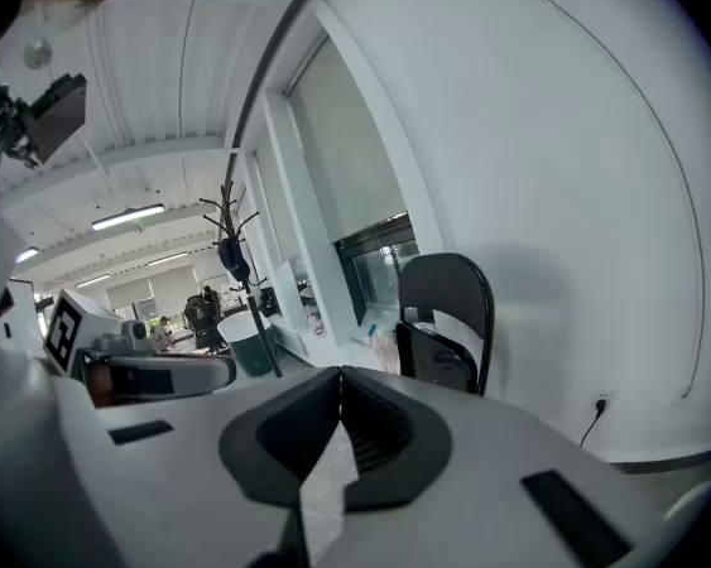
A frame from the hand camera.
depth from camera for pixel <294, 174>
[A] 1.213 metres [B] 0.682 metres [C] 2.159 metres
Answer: A
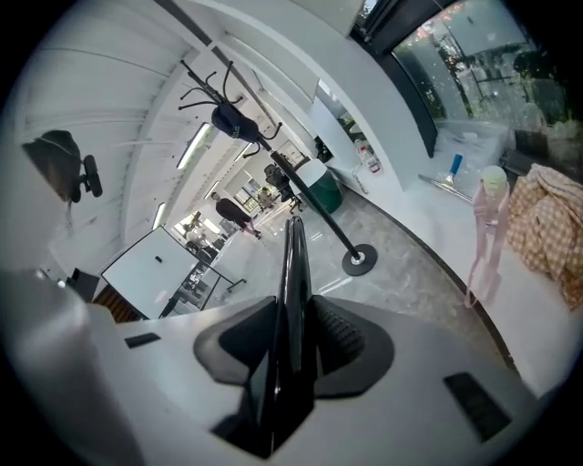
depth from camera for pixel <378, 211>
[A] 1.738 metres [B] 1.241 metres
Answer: B
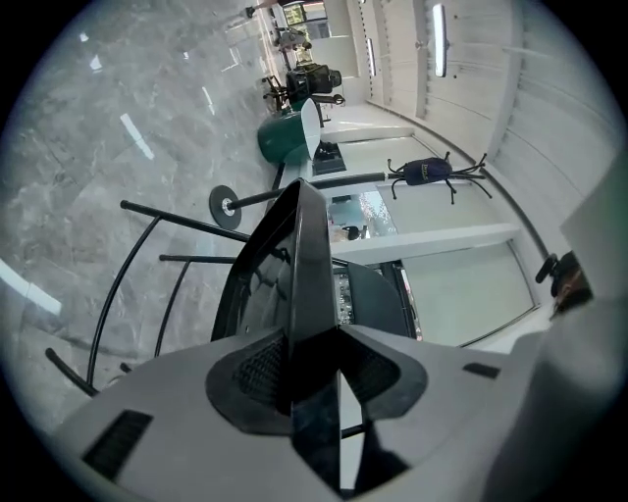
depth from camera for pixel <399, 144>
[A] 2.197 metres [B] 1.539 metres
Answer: A
